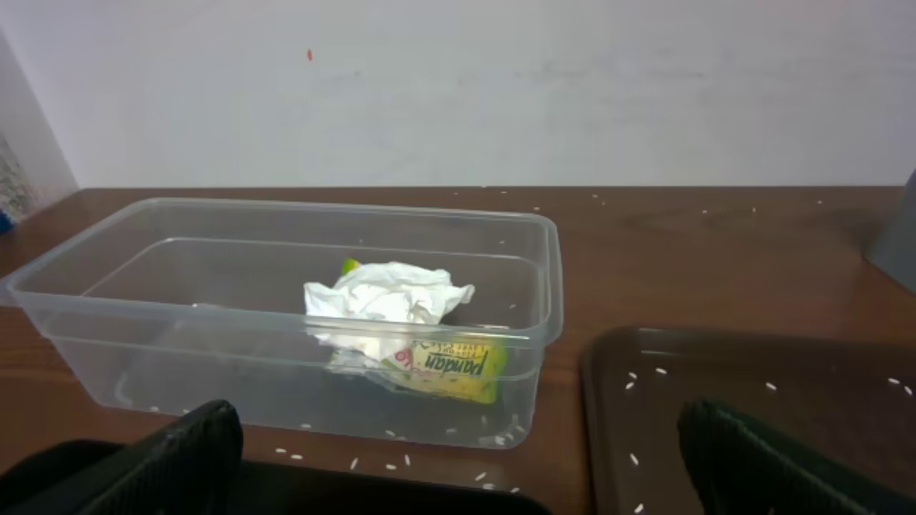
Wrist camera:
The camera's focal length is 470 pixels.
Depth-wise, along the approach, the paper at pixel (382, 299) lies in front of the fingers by twenty centimetres.
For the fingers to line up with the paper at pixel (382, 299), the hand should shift five centimetres left.
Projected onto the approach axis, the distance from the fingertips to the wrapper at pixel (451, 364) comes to twelve centimetres.
